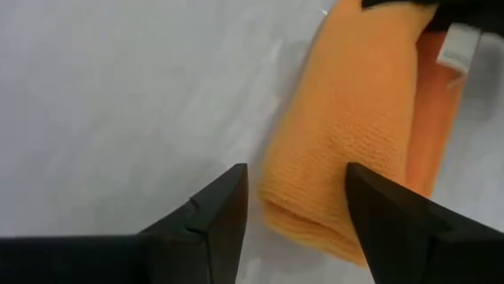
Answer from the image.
offset fingertips→the towel at x=362, y=134, gripper frame, all three axes
Use cm. No need to be exact. Answer in JSON. Positive means left and down and forward.
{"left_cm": -3, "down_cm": -1, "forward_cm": 1}
